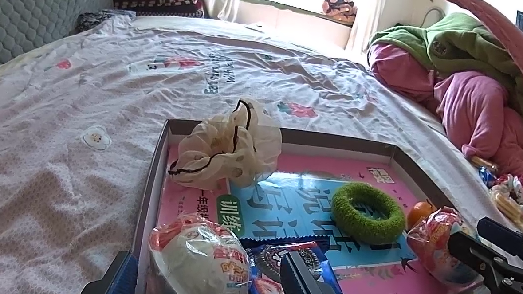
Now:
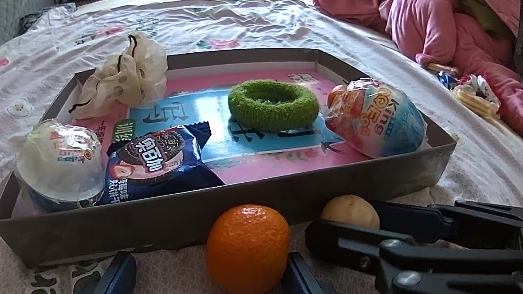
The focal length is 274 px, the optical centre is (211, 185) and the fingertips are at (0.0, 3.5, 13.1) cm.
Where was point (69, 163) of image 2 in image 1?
[236, 290]
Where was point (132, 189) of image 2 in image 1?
out of view
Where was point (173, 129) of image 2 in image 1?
[306, 243]
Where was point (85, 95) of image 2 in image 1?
[189, 159]
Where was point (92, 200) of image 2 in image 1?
out of view
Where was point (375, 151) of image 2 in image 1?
[443, 277]
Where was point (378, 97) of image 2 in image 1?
[460, 235]
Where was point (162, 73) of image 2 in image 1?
[272, 156]
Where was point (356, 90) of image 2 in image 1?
[445, 224]
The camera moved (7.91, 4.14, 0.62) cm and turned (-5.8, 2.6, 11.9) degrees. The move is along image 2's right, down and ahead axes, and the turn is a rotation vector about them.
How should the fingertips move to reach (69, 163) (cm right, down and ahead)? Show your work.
Match in image 1: (236, 290)
Lens distortion: too large to triangulate
Depth by eye ≈ 11.3 cm
Right of the camera ≈ -6.5 cm
Down from the camera ≈ -1.0 cm
Offset = (right, down, depth) − fingertips = (-6.5, -1.0, 11.3) − (0.0, 3.5, 13.1) = (-6.5, -4.5, -1.8) cm
Between the fingers? no
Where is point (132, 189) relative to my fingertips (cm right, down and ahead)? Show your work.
Match in image 1: out of view, so can't triangulate
Depth by eye ≈ 12.3 cm
Right of the camera = (x − centre x) × depth ÷ focal length = (132 − 211) × 12.3 ÷ 274 = -3.5 cm
Down from the camera = (y − centre y) × depth ÷ focal length = (189 − 185) × 12.3 ÷ 274 = 0.2 cm
Offset = (right, down, depth) − fingertips = (-3.5, 0.2, 12.3) − (0.0, 3.5, 13.1) = (-3.5, -3.3, -0.8) cm
Between the fingers? no
